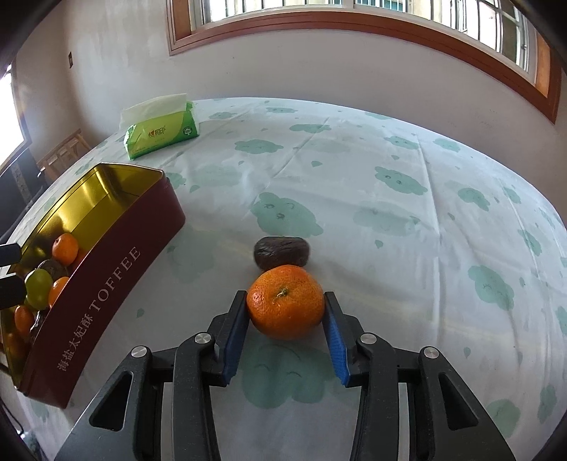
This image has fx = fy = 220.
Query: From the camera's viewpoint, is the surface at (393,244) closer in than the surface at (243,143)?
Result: yes
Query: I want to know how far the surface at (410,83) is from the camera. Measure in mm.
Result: 433 millimeters
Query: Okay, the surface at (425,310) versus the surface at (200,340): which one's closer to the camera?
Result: the surface at (200,340)
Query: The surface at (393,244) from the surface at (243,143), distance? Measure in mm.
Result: 236 millimeters
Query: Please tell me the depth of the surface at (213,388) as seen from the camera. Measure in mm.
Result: 98 millimeters
